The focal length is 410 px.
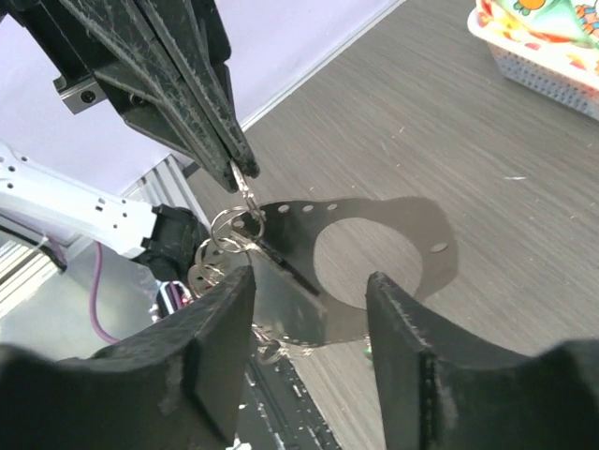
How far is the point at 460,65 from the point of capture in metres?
0.636

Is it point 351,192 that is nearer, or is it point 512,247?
point 512,247

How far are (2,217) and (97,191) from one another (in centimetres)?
37.4

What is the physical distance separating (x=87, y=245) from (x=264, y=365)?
0.487 meters

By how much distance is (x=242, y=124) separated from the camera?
2.619ft

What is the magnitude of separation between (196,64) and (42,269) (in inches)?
34.18

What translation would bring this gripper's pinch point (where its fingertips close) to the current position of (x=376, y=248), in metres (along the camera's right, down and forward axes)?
(0.101, 0.012, 0.393)

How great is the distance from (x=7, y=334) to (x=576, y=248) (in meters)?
0.952

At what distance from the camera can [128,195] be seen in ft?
2.735

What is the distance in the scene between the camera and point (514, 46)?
48.6 centimetres

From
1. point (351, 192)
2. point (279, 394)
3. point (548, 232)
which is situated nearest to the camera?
point (548, 232)

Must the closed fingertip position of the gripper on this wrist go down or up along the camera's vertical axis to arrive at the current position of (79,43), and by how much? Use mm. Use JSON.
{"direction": "up", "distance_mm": 89}

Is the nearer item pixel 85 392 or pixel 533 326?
pixel 85 392

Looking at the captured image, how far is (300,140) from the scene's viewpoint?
70.6 cm

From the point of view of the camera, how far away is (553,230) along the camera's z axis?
1.501 feet

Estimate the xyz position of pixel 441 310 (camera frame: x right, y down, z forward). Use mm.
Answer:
(169, 101, 470)

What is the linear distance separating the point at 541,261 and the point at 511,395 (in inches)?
18.70

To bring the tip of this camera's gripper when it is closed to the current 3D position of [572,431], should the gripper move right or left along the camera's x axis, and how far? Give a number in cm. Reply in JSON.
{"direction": "right", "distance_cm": 2.2}

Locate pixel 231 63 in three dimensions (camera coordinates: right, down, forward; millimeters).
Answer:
(-128, -309, 783)

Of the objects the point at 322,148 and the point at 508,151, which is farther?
the point at 322,148

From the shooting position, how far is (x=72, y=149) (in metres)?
0.740

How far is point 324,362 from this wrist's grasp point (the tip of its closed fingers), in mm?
383

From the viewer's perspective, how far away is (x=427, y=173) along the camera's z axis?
566 mm

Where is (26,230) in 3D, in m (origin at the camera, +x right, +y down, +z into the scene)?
(-0.509, 0.010, 0.774)

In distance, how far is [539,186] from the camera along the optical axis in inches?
19.27

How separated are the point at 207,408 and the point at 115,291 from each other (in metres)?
0.702

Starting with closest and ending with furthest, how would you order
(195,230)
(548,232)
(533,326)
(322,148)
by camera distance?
(533,326) → (548,232) → (195,230) → (322,148)
